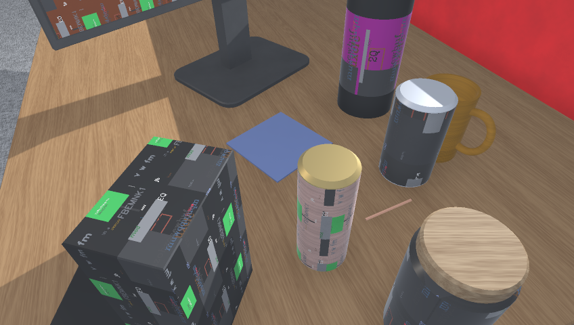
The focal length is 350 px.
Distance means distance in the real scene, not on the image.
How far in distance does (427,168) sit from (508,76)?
367 mm

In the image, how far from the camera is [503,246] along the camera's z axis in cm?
23.0

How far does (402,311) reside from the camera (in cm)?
27.2

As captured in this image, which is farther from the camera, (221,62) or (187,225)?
(221,62)

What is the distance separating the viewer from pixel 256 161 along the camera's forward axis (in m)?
0.484

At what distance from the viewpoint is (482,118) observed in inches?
16.52

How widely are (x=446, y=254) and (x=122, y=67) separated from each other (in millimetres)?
672

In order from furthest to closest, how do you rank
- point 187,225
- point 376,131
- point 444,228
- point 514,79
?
1. point 514,79
2. point 376,131
3. point 444,228
4. point 187,225

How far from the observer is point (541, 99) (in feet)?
1.982

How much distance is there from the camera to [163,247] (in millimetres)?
193

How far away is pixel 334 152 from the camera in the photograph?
0.978ft

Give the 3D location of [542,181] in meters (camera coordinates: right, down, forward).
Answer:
(0.328, 0.024, 0.453)

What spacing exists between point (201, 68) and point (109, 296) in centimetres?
50.1

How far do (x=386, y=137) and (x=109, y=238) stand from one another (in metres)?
0.327

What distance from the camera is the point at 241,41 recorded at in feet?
2.115

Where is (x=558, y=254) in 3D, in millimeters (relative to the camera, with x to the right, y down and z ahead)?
(289, 98, 375)

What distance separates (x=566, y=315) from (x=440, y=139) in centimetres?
20.2

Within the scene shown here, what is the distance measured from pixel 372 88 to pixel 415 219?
20.6cm

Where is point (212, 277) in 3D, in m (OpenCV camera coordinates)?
(-0.054, 0.083, 0.254)

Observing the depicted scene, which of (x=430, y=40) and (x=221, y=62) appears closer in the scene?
(x=221, y=62)

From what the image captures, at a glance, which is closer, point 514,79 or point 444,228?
point 444,228

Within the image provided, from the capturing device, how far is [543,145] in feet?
1.647

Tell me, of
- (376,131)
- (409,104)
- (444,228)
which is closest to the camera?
(444,228)
